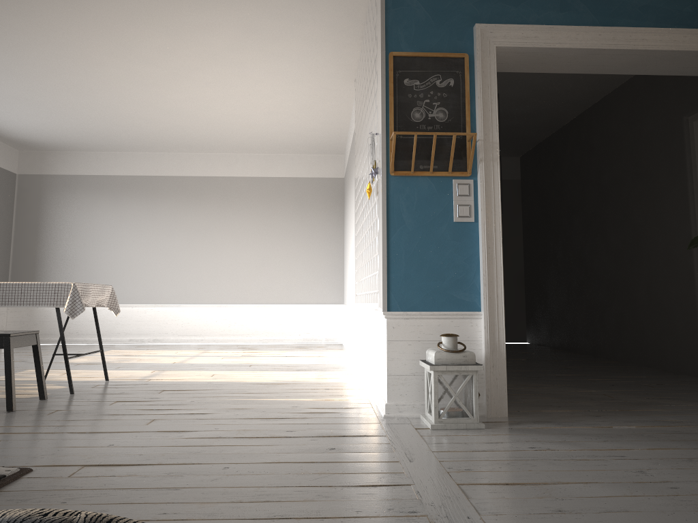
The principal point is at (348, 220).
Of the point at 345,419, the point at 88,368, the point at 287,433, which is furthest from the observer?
the point at 88,368

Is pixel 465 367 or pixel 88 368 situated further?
pixel 88 368

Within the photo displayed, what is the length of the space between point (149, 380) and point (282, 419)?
2.09m

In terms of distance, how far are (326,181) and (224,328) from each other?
2.81 meters

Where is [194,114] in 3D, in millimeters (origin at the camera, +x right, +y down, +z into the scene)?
(-1955, -1347, 7636)

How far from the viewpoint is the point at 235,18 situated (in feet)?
16.5

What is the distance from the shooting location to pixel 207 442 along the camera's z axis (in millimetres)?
2828

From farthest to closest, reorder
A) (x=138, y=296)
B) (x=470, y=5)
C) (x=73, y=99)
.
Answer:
(x=138, y=296) > (x=73, y=99) > (x=470, y=5)

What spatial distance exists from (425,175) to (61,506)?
8.14ft

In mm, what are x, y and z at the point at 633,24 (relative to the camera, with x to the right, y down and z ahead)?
(1809, -1244, 3834)

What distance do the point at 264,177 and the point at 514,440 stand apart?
24.1 ft

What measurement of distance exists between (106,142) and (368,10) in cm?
575

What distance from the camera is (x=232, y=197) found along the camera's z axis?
9598 millimetres

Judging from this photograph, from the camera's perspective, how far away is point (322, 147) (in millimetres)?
9298

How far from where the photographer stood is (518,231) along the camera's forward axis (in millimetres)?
9754

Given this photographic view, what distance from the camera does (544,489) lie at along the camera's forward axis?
2140 mm

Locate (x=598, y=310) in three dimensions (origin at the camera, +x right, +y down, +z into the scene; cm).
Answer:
(293, 106, 707)

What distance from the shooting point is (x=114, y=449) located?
268 cm

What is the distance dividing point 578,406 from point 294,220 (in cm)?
638

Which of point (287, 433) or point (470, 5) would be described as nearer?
point (287, 433)

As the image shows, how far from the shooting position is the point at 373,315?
437cm

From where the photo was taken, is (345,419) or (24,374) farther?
(24,374)

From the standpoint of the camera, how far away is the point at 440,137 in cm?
366
